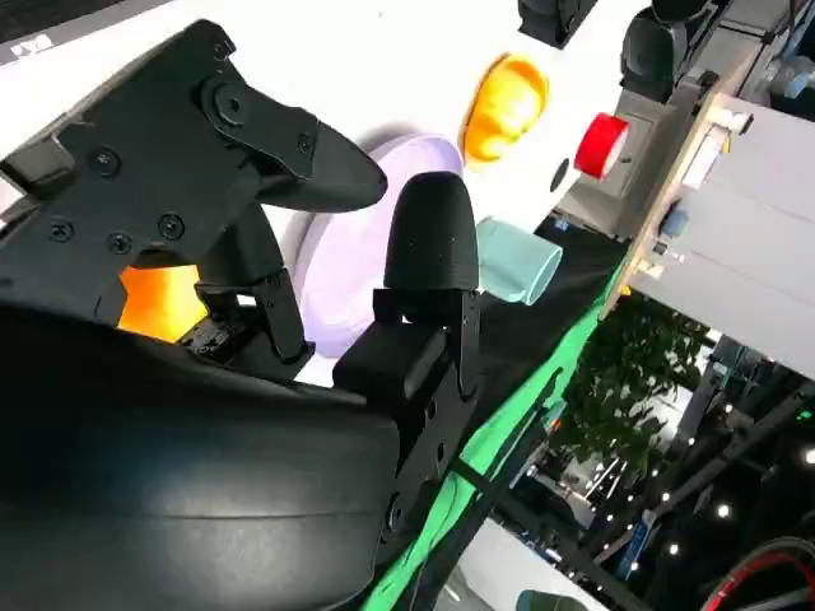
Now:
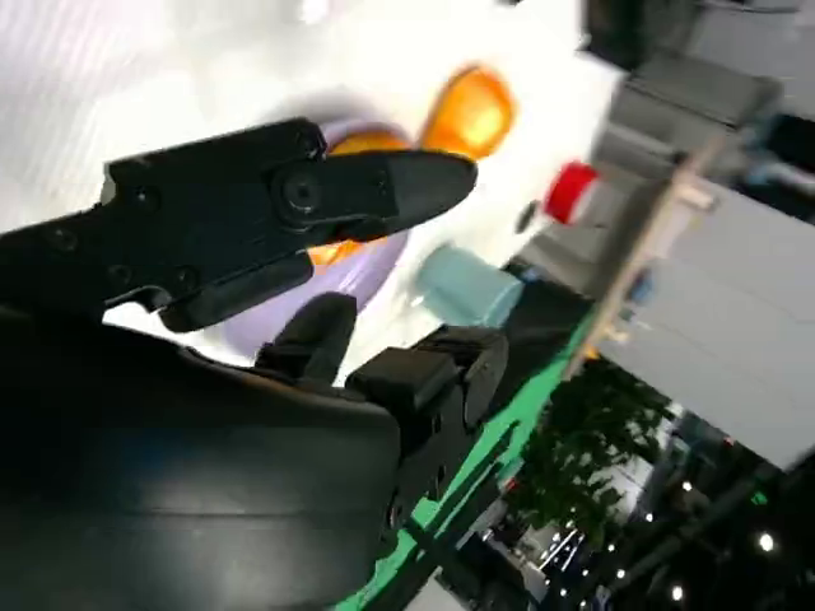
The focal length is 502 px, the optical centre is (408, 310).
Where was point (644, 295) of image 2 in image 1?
[677, 226]
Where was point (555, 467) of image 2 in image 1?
[596, 403]
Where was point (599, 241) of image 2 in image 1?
[627, 177]
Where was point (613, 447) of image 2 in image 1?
[652, 378]
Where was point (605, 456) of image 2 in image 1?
[644, 387]
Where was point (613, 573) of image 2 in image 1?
[658, 497]
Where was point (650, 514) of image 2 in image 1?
[692, 438]
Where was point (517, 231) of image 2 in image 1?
[552, 189]
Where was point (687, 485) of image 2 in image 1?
[729, 408]
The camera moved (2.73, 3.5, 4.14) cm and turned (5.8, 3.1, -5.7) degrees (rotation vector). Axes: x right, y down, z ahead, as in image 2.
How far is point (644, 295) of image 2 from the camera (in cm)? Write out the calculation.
Match in image 1: (677, 226)
Lens distortion: small
Without the rotation = (677, 226) rotated by (-5.8, -3.1, 5.7) degrees = (645, 304)
Parallax in y = 304 - 295 = 9 px, too small to triangulate
Depth by eye ~ 213.9 cm
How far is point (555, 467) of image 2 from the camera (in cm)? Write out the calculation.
Match in image 1: (596, 403)
Lens distortion: small
Without the rotation = (596, 403) rotated by (-5.8, -3.1, 5.7) degrees = (557, 472)
Parallax in y = 472 - 467 = 5 px, too small to triangulate
Depth by eye ~ 344.8 cm
